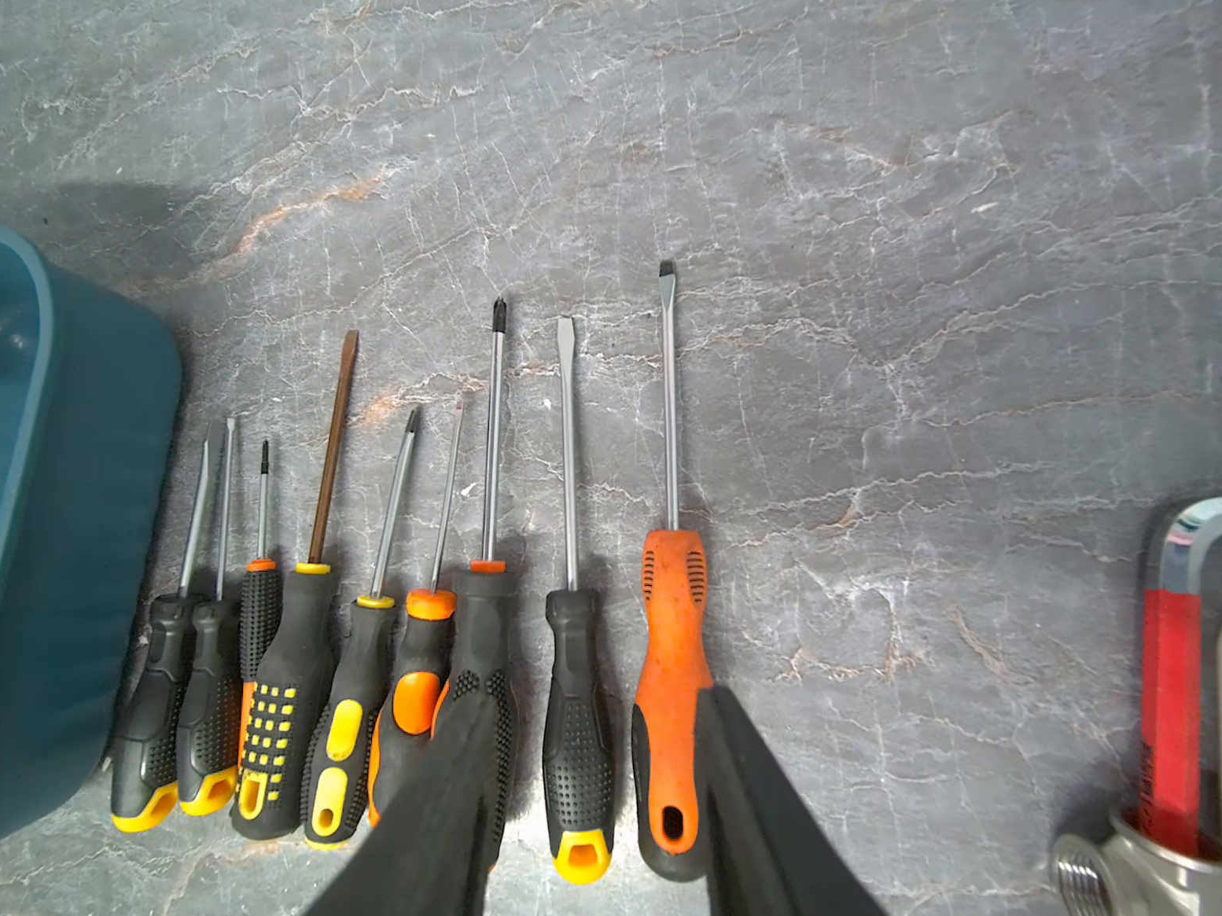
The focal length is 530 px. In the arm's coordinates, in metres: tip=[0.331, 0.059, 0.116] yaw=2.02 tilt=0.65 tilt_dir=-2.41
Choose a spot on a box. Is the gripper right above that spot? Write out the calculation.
Box: at (11, 509)
Spot straight below the gripper: (646, 637)
Error right in the picture: about -0.222 m
Error up in the picture: about 0.038 m
Picture right, in the arm's axes = (cos(yaw), sin(yaw)) = (cos(2.02), sin(2.02)) = (-0.434, 0.901)
Picture up, in the arm's axes = (-sin(yaw), cos(yaw)) = (-0.901, -0.434)
Move = error right * picture right + error up * picture up = -0.222 * (-0.434, 0.901) + 0.038 * (-0.901, -0.434) = (0.062, -0.217) m
Target = tip + move = (0.331, 0.059) + (0.062, -0.217) = (0.393, -0.158) m
Distance to move = sqrt(0.062^2 + (-0.217)^2) = 0.226 m
Lined up (within 0.02 m)? 0.226 >= 0.02, so no
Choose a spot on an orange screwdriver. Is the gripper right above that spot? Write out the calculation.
Orange screwdriver: at (671, 630)
Spot straight below the gripper: (646, 637)
Error right in the picture: about 0.008 m
Error up in the picture: about 0.004 m
Picture right, in the arm's axes = (cos(yaw), sin(yaw)) = (cos(2.02), sin(2.02)) = (-0.434, 0.901)
Picture up, in the arm's axes = (-sin(yaw), cos(yaw)) = (-0.901, -0.434)
Move = error right * picture right + error up * picture up = 0.008 * (-0.434, 0.901) + 0.004 * (-0.901, -0.434) = (-0.007, 0.005) m
Target = tip + move = (0.331, 0.059) + (-0.007, 0.005) = (0.324, 0.064) m
Distance to move = sqrt((-0.007)^2 + 0.005^2) = 0.009 m
Lined up (within 0.02 m)? 0.009 < 0.02, so yes
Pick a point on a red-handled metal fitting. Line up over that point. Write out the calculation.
Red-handled metal fitting: at (1169, 686)
Spot straight below the gripper: (646, 637)
Error right in the picture: about 0.152 m
Error up in the picture: about -0.007 m
Picture right, in the arm's axes = (cos(yaw), sin(yaw)) = (cos(2.02), sin(2.02)) = (-0.434, 0.901)
Picture up, in the arm's axes = (-sin(yaw), cos(yaw)) = (-0.901, -0.434)
Move = error right * picture right + error up * picture up = 0.152 * (-0.434, 0.901) + (-0.007) * (-0.901, -0.434) = (-0.060, 0.140) m
Target = tip + move = (0.331, 0.059) + (-0.060, 0.140) = (0.271, 0.199) m
Distance to move = sqrt((-0.060)^2 + 0.140^2) = 0.152 m
Already lined up (within 0.02 m)? 0.152 >= 0.02, so no
